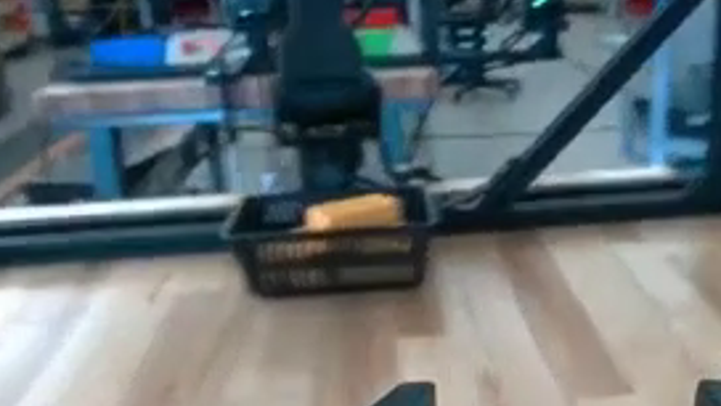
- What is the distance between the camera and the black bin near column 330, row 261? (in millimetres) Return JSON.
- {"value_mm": 660}
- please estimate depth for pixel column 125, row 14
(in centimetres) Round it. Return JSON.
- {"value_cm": 480}
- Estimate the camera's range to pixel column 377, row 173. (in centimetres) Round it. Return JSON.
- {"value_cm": 77}
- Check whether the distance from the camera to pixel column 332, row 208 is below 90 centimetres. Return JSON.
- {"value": true}
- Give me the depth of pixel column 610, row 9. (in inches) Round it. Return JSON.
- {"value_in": 172}
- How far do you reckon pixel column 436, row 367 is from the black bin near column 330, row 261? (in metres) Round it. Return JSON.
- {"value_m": 0.15}
